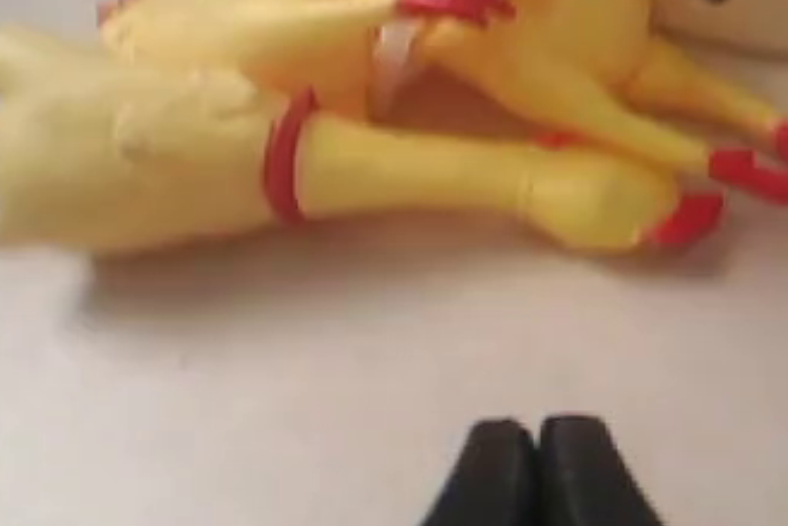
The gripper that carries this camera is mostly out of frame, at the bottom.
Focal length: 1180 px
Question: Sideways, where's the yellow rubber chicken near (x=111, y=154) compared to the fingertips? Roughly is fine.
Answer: Left 6 in

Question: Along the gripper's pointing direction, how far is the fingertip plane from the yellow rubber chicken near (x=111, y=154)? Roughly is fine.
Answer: 12 in

